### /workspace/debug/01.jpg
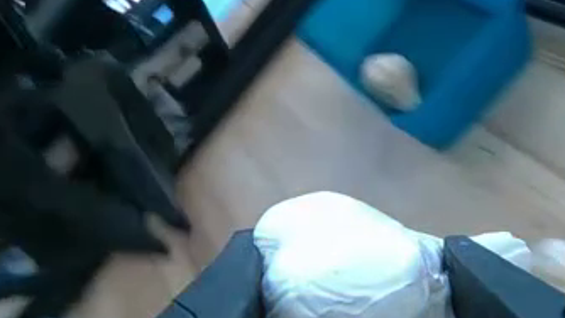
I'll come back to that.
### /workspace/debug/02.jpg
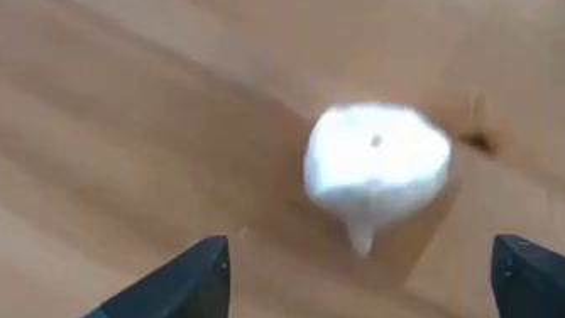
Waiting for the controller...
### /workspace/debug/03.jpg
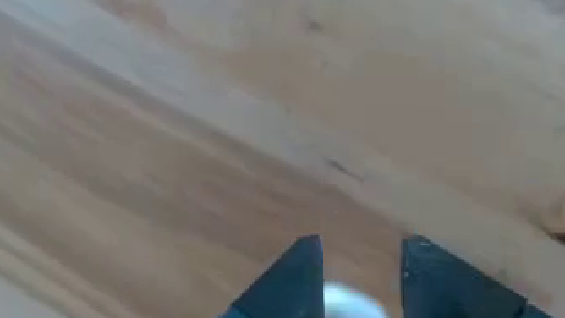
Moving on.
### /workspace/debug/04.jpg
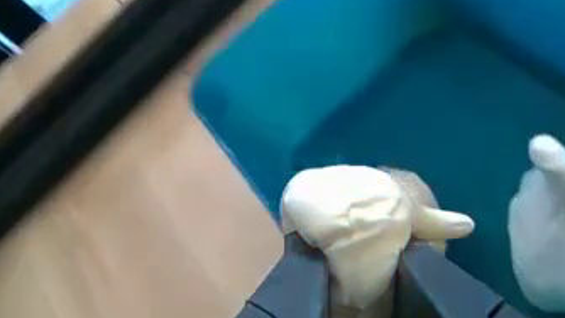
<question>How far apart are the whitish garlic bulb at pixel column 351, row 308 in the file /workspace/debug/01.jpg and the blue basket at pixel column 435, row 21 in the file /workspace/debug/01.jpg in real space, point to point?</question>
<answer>Close to 0.444 m.</answer>
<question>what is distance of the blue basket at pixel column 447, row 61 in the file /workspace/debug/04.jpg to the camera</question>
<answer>About 0.259 m from the camera.</answer>
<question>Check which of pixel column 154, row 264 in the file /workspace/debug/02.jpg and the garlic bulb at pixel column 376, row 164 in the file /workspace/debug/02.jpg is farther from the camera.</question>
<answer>My answer is pixel column 154, row 264 in the file /workspace/debug/02.jpg.</answer>
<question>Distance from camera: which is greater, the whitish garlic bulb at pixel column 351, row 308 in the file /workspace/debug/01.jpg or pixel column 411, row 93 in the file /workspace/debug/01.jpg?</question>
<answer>Pixel column 411, row 93 in the file /workspace/debug/01.jpg lies farther out.</answer>
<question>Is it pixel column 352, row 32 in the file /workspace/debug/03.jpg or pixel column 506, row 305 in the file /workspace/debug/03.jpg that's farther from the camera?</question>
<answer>It would be pixel column 352, row 32 in the file /workspace/debug/03.jpg.</answer>
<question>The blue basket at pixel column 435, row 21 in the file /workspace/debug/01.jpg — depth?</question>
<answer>Close to 0.487 m.</answer>
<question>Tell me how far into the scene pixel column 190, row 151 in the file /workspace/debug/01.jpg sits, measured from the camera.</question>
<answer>Approximately 0.664 m.</answer>
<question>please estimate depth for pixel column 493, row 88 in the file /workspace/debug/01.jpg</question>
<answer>I'd estimate 0.395 m.</answer>
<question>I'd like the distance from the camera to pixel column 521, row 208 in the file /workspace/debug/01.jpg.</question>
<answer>0.352 m.</answer>
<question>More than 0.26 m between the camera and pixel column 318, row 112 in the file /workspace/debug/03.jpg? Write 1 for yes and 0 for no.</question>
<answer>0</answer>
